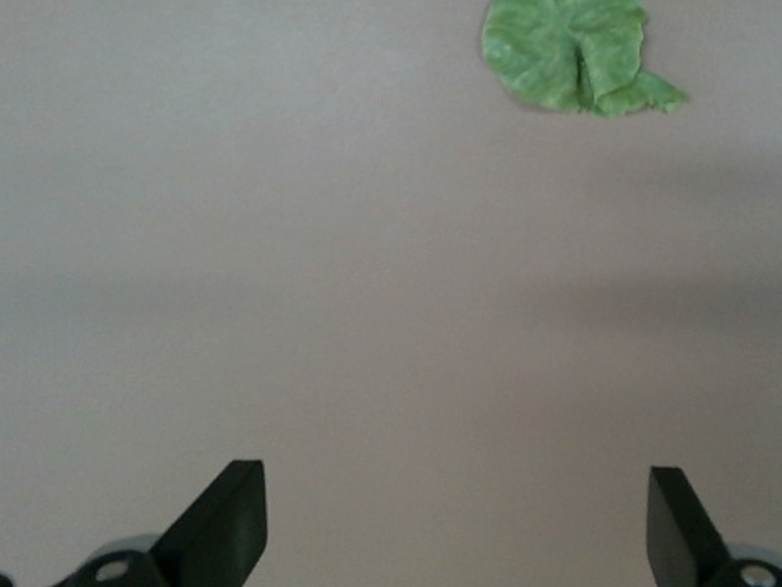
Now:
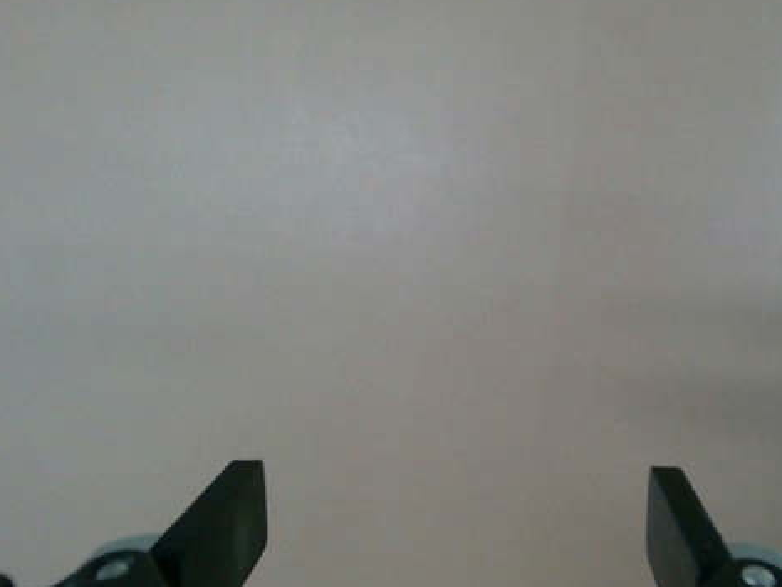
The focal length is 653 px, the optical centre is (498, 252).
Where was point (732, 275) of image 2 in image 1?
out of view
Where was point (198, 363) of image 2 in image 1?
[142, 340]
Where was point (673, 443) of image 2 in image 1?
[734, 387]
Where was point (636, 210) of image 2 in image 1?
[683, 105]
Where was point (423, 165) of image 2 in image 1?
[401, 64]
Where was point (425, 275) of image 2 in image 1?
[416, 209]
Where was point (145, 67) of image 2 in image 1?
out of view
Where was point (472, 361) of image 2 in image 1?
[485, 310]
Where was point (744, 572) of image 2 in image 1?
on the gripper
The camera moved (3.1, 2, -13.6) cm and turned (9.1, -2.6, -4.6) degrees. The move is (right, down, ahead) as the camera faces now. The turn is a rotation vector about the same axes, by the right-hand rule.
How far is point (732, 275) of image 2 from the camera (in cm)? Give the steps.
In image 1: out of view, so can't triangulate
Depth by eye ≈ 60.3 cm
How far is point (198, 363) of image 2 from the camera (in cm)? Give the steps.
In image 1: (142, 340)
Lens distortion: small
Without the rotation = (142, 340) rotated by (-9.1, 2.6, 4.6) degrees = (159, 417)
Disparity in y = 417 − 363 = 54 px
Pixels from centre = 417 − 252 = 165 px
Depth = (focal length × move down − pixels from centre × move ahead) / disparity = (653 × 2 − 165 × (-13.6)) / 54 = (1306 − (-2244)) / 54 = 3550 / 54 = 65.7 cm
